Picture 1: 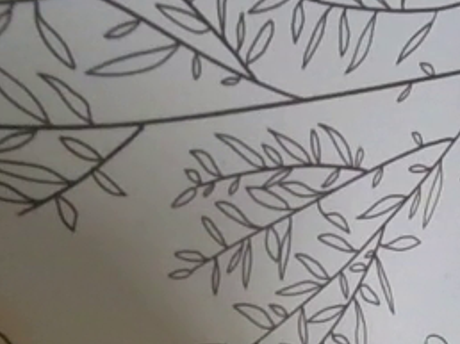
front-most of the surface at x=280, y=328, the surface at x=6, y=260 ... The surface at x=6, y=260
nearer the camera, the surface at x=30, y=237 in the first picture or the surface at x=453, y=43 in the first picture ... The surface at x=30, y=237 in the first picture
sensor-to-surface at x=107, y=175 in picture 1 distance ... 71 mm
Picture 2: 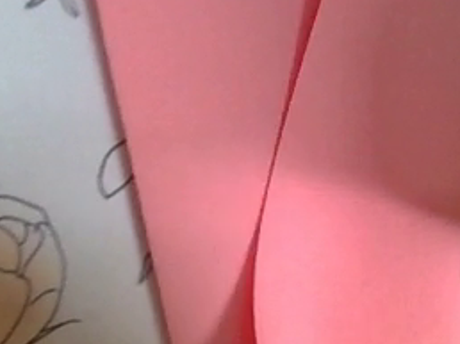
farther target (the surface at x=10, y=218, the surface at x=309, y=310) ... The surface at x=309, y=310
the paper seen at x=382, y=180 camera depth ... 103 mm
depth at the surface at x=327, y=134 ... 98 mm
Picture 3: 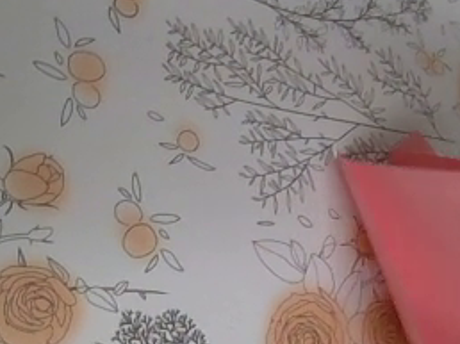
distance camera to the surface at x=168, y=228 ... 244 mm
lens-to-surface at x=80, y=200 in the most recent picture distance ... 230 mm
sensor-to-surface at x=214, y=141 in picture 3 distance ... 263 mm
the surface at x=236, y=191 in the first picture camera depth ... 80 mm
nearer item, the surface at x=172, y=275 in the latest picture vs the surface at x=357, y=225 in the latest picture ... The surface at x=172, y=275 in the latest picture
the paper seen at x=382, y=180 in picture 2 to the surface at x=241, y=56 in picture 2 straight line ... 29 mm
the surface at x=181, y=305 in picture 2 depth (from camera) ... 85 mm
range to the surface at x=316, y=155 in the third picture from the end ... 86 mm
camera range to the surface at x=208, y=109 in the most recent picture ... 265 mm
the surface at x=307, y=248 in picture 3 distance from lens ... 273 mm
